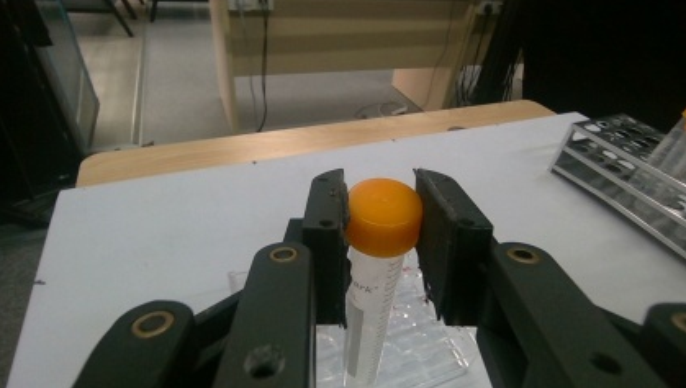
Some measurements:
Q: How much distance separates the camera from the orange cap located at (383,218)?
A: 9.1 cm.
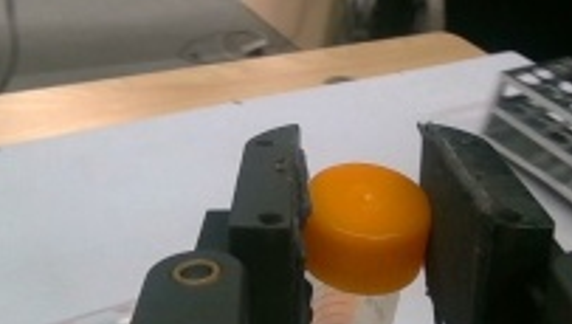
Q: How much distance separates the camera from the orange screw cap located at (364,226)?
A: 9.7 cm.
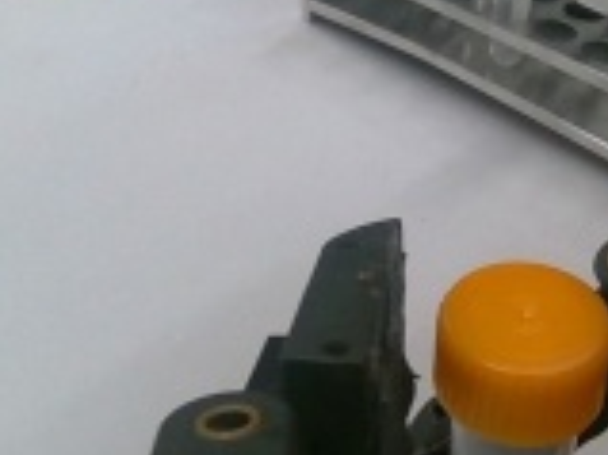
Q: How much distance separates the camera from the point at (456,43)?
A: 36.3 cm.
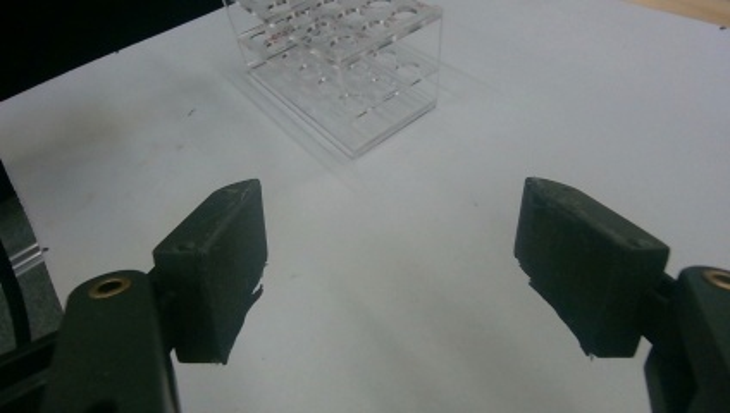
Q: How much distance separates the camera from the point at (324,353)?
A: 17.8 cm.
